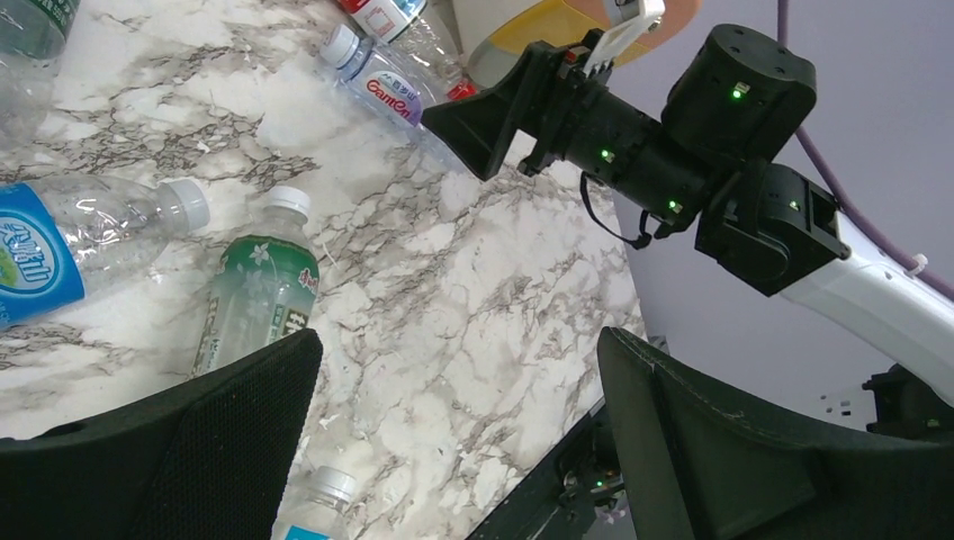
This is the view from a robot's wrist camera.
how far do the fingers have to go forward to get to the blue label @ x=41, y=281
63 millimetres
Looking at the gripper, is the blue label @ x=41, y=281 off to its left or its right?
left
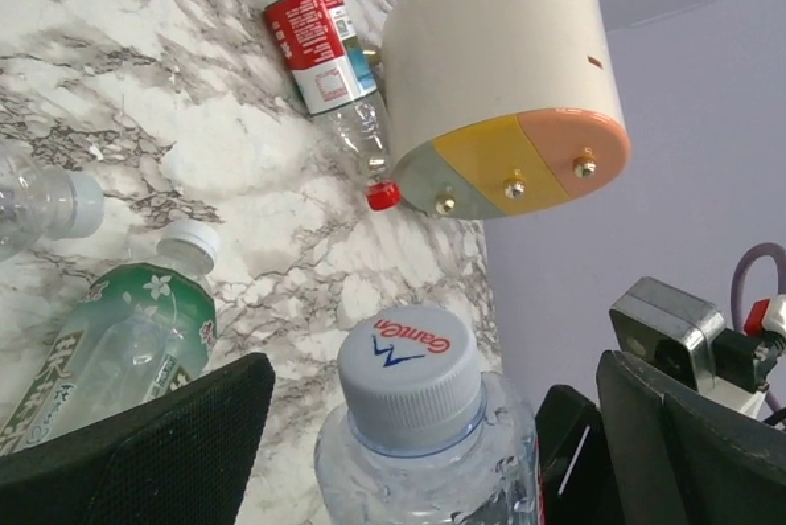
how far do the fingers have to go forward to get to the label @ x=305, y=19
363 millimetres
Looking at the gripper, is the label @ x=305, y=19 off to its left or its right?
left
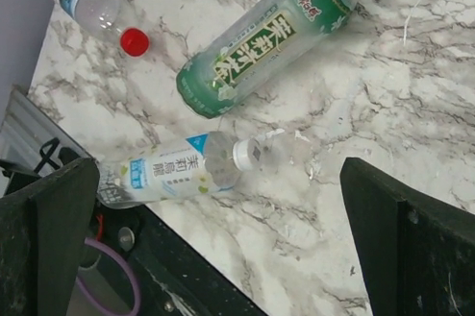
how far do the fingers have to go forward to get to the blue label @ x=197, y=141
158 millimetres
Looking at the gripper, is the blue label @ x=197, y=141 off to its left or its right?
left
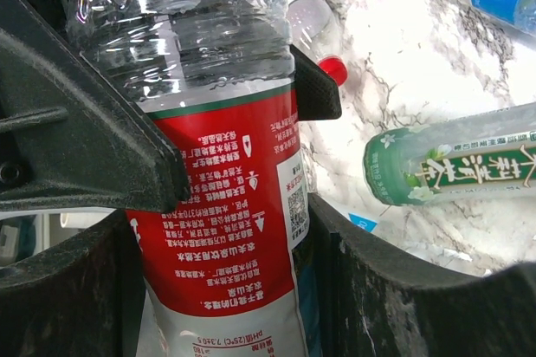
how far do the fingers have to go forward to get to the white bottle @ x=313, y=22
296 millimetres
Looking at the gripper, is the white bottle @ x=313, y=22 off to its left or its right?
right
